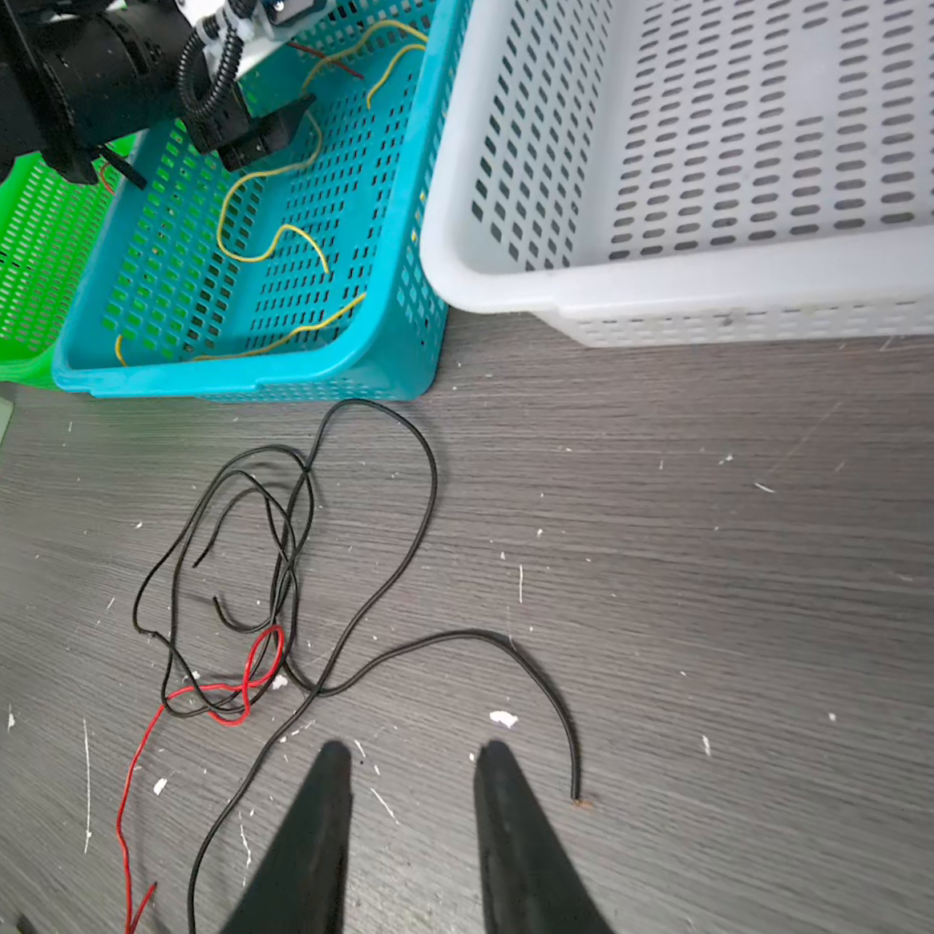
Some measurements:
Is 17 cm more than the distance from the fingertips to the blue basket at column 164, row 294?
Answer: No.
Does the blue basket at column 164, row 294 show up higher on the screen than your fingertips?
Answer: Yes.
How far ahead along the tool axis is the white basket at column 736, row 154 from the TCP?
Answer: Approximately 23.9 cm.
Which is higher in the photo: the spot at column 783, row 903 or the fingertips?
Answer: The fingertips.
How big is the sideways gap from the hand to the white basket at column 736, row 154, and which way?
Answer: Right by 15.3 cm.
